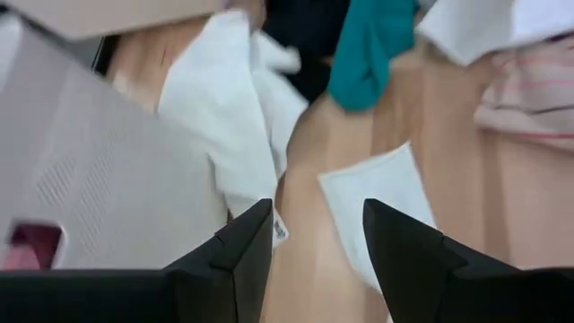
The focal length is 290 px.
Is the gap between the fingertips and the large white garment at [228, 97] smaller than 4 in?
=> no
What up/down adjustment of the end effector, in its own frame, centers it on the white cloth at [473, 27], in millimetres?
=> up: 83 mm
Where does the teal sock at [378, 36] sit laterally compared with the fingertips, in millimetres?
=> right: 78 mm
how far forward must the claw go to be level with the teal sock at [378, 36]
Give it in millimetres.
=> about 220 mm
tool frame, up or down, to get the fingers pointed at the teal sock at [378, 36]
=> up
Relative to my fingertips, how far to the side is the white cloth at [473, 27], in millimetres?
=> right: 154 mm
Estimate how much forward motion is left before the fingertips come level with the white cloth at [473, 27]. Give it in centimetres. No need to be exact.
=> about 19 cm
